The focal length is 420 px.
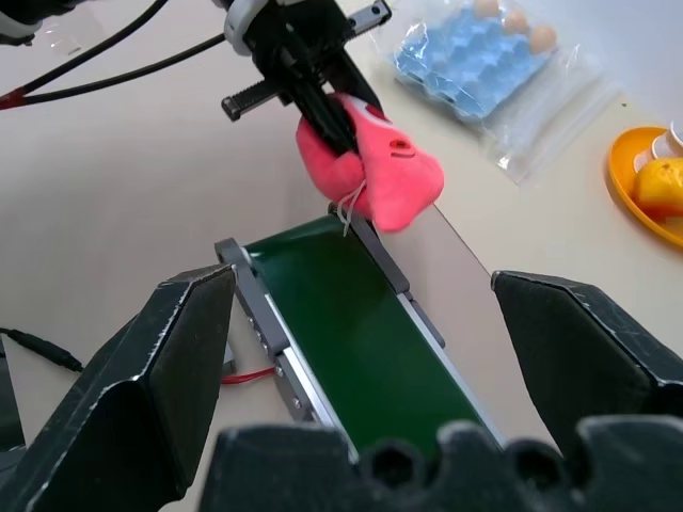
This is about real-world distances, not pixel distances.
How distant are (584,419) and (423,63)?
20.21 inches

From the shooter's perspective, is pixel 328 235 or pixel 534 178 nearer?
pixel 328 235

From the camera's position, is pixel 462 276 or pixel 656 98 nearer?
pixel 462 276

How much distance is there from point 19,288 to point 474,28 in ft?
1.948

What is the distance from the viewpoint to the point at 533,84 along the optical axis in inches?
20.80

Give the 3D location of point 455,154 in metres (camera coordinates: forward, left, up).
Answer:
(0.482, -0.138, 0.118)

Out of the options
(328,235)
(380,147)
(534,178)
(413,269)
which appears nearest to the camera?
(380,147)

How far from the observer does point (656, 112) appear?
567 mm

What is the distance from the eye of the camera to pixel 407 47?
51.9 cm

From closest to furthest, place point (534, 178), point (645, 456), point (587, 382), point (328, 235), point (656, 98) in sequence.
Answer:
point (645, 456)
point (587, 382)
point (328, 235)
point (534, 178)
point (656, 98)

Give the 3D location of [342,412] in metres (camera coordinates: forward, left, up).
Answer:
(0.249, -0.005, -0.091)

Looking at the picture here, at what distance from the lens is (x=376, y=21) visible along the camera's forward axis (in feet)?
0.961

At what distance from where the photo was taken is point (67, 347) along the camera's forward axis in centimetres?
30.4

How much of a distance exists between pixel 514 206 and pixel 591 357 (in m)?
0.420

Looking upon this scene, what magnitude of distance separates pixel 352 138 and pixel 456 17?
42.4cm

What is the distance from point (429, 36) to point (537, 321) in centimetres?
54.6

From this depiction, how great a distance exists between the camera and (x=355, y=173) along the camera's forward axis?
0.879ft

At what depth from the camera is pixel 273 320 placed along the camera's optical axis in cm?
27.0

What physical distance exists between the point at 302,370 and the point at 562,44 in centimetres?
58.6

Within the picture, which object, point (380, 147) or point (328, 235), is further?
point (328, 235)

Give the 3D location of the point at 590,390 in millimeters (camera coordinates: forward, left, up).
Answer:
(69, -42, -22)

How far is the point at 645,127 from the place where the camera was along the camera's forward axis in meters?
0.523

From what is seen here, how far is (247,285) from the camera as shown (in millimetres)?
280
